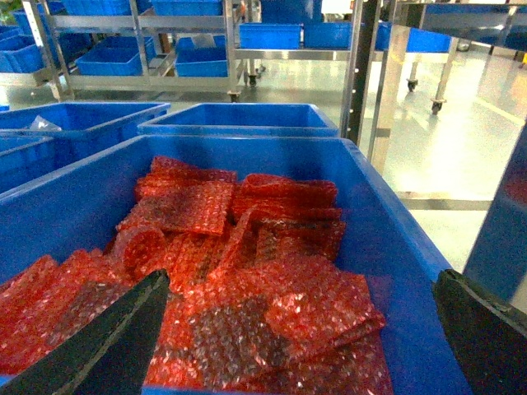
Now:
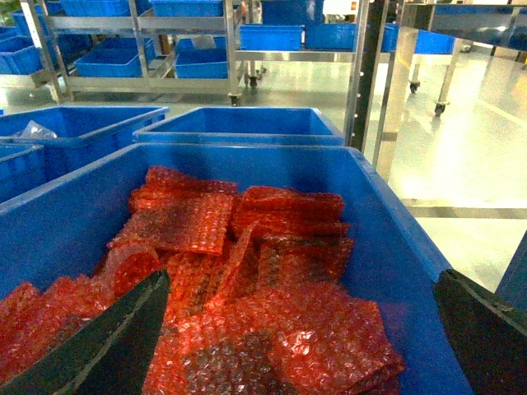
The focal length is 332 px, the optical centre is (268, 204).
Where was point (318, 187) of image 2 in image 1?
[313, 175]
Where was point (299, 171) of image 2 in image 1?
[295, 161]
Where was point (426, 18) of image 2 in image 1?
[418, 17]
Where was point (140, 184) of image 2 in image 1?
[145, 173]
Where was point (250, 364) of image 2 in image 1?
[248, 321]
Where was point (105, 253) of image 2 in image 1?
[115, 233]
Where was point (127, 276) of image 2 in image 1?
[135, 254]
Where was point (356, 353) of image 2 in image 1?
[341, 310]
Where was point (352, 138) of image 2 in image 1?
[348, 133]
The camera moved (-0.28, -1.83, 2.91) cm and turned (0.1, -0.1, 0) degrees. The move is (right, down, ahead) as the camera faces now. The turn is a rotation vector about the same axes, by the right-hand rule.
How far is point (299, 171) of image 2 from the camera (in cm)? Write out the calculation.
In image 1: (295, 161)
Lens distortion: small
Without the rotation = (295, 161) rotated by (-0.1, 0.1, 0) degrees = (296, 162)
Disparity in y = 162 - 171 = -9 px, too small to triangulate
Depth by eye ≈ 51.7 cm
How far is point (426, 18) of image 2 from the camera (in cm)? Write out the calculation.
In image 1: (418, 17)
Lens distortion: small
Without the rotation = (418, 17) rotated by (-0.1, 0.1, 0) degrees = (419, 18)
Disparity in x = 419 - 426 = -7 px, too small to triangulate
Depth by eye ≈ 56.9 cm
